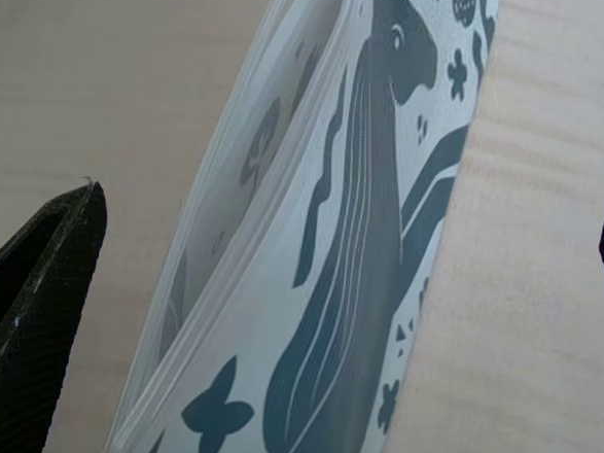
[request] Point column 146, row 218 — depth, in centimetres? Number only.
[reply] 18.6
[request] depth of point column 107, row 61
Answer in centimetres. Number only.
[reply] 20.6
[request] Report the depth value at point column 345, row 227. Answer in centimetres. Number only.
[reply] 10.7
